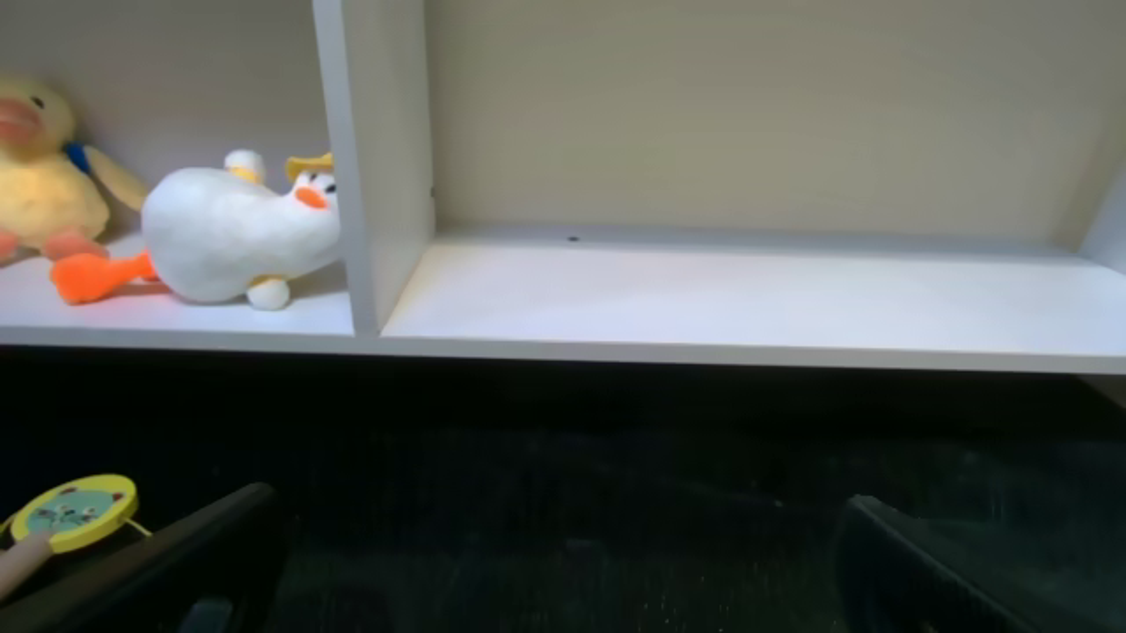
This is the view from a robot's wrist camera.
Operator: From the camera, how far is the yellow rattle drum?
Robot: ~0.288m
